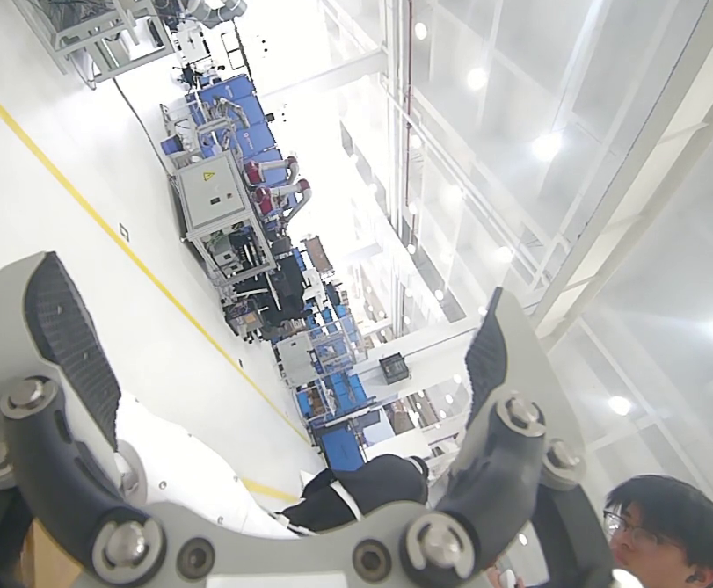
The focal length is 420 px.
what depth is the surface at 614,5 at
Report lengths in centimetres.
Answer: That's 390.5 cm.
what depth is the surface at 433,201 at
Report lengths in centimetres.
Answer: That's 793.6 cm.
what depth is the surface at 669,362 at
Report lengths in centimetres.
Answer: That's 513.2 cm.
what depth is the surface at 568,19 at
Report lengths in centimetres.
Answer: That's 454.6 cm.
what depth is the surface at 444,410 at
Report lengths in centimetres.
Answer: That's 889.0 cm.
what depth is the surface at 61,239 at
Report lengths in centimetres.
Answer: That's 199.1 cm.
